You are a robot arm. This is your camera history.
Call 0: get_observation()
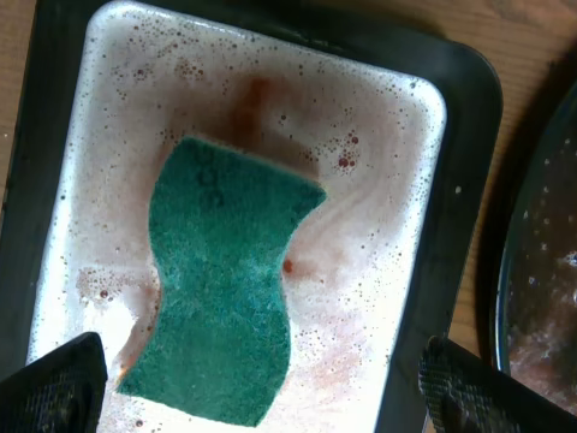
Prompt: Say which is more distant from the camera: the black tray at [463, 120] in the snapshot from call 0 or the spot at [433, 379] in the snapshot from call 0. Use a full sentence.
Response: Between the black tray at [463, 120] in the snapshot from call 0 and the spot at [433, 379] in the snapshot from call 0, the object deeper in the scene is the black tray at [463, 120] in the snapshot from call 0.

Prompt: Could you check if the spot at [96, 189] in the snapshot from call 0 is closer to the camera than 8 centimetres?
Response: No.

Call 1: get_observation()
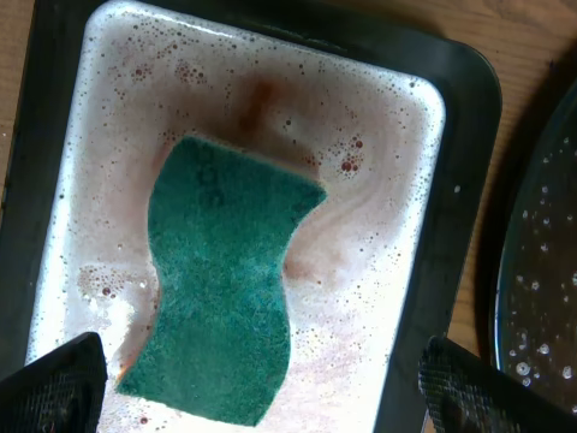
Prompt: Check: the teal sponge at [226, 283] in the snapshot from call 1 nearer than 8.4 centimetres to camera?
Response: No.

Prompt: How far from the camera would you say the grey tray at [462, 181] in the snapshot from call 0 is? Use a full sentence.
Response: Relative to the camera, the grey tray at [462, 181] in the snapshot from call 0 sits at a depth of 20.5 centimetres.

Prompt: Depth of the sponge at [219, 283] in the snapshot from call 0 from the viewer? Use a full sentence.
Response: The range from the camera to the sponge at [219, 283] in the snapshot from call 0 is 17.3 centimetres.

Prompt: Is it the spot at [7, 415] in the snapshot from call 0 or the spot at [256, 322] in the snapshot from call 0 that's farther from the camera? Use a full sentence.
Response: For the spot at [7, 415] in the snapshot from call 0 versus the spot at [256, 322] in the snapshot from call 0, the deeper object is the spot at [256, 322] in the snapshot from call 0.

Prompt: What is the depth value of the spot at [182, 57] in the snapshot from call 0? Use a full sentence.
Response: From the lens, the spot at [182, 57] in the snapshot from call 0 is about 17.2 centimetres away.

